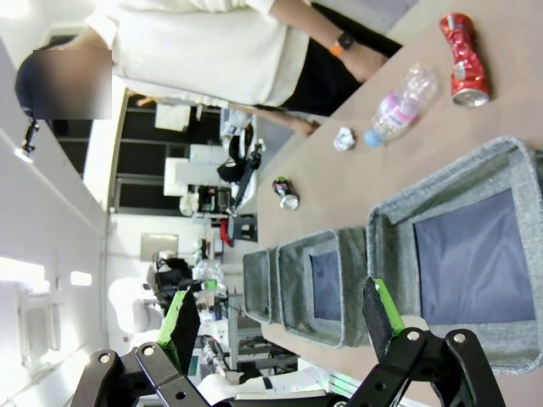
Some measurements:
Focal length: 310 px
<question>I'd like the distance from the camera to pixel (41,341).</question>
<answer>2.16 m</answer>
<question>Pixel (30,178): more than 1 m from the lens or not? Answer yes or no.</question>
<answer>yes</answer>
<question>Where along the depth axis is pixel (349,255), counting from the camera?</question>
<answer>0.53 m</answer>
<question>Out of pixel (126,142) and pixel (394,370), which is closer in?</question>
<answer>pixel (394,370)</answer>
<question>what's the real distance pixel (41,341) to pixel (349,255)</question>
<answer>3.02 m</answer>
